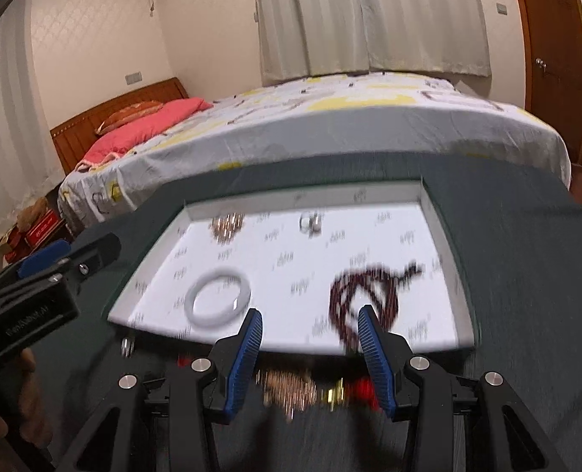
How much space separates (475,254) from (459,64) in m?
1.841

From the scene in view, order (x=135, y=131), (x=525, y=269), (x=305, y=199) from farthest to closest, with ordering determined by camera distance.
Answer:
1. (x=135, y=131)
2. (x=305, y=199)
3. (x=525, y=269)

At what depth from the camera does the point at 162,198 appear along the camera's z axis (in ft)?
1.779

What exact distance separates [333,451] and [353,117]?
0.540 metres

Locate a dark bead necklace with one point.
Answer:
(364, 301)

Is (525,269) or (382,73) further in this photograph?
(382,73)

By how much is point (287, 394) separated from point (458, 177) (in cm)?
37.6

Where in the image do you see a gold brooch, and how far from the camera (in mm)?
(227, 226), 333 mm

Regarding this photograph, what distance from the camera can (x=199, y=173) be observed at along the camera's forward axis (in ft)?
2.179

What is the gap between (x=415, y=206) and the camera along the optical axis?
28.2 cm

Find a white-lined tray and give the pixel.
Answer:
(447,238)

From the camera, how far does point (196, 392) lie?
0.205 feet

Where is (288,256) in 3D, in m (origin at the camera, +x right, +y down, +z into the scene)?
(-0.002, 0.021, 0.265)

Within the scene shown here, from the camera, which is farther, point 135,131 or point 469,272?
point 135,131

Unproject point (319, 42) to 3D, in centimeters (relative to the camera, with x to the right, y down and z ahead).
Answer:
(16.8, -135.7, 142.9)

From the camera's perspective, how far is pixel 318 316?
0.656 ft

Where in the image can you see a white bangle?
[218,298]

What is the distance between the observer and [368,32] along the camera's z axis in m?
1.305

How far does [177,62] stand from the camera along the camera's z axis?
1802mm

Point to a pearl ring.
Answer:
(310, 223)

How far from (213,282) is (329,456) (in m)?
0.198

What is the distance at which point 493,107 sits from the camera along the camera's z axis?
16.73 inches
